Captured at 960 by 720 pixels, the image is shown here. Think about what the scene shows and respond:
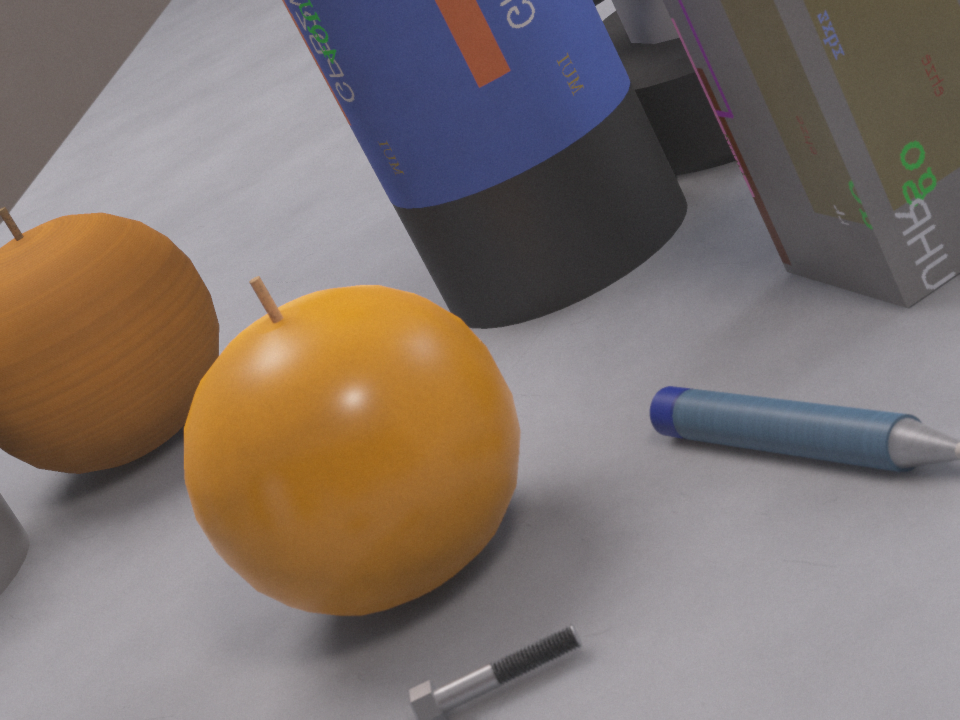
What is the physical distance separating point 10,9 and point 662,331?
378.1cm

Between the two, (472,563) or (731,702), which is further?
(472,563)

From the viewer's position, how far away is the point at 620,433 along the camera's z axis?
0.428 m

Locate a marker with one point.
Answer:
(801, 429)

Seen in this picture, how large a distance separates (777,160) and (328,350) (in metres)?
0.121

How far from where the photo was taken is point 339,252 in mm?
656

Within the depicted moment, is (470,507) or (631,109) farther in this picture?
(631,109)

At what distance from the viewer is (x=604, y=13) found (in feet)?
2.545

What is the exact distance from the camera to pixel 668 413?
15.92 inches

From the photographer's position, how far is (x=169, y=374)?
1.764 ft

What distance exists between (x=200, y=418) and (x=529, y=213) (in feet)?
0.474

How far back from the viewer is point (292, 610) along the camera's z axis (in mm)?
428

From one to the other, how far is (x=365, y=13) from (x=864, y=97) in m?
0.143

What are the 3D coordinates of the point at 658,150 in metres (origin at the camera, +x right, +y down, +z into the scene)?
(0.050, -0.059, 0.525)

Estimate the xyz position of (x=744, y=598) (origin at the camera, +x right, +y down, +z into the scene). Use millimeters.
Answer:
(49, 44, 344)

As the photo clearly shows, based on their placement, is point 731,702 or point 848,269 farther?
point 848,269

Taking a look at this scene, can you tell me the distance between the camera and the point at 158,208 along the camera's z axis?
84.8cm

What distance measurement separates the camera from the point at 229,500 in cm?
37.6
